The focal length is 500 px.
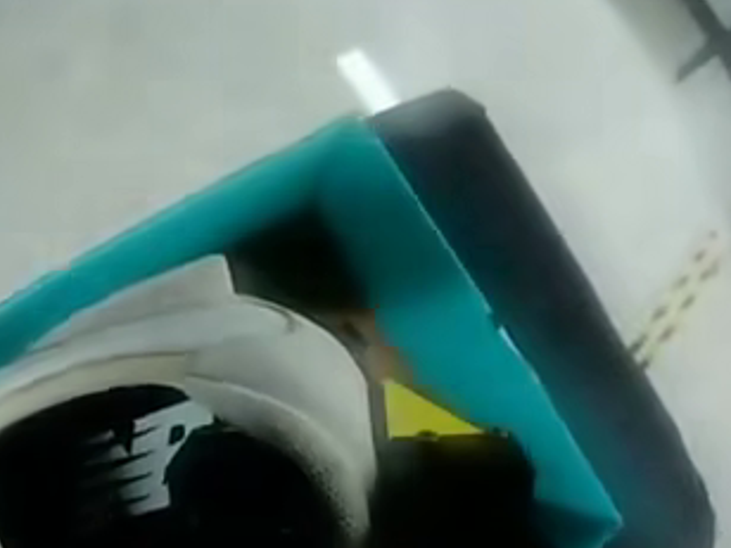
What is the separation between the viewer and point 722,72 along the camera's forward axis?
6.359 feet

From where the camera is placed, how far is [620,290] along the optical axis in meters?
1.451

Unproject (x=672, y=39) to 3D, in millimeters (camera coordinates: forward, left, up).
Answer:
(1822, -1450, 1035)

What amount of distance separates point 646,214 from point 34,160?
186.6 centimetres

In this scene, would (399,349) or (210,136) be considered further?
(210,136)

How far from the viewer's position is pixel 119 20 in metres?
1.111

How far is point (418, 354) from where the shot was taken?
34.6cm

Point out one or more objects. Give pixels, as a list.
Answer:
- shoe [43,501]

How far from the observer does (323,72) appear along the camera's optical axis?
1.263m

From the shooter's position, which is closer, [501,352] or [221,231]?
[501,352]

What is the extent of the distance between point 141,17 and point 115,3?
0.331ft

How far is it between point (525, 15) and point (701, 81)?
1.059 meters

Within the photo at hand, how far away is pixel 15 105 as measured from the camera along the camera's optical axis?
3.269 ft

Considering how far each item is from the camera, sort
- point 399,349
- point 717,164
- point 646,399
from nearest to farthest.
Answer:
point 399,349 < point 646,399 < point 717,164

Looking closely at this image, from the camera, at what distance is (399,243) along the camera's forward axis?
10.86 inches

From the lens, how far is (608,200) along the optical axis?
1494 mm

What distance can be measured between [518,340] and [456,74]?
1180 mm

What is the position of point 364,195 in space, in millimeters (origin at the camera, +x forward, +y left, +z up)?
(280, 1, 44)
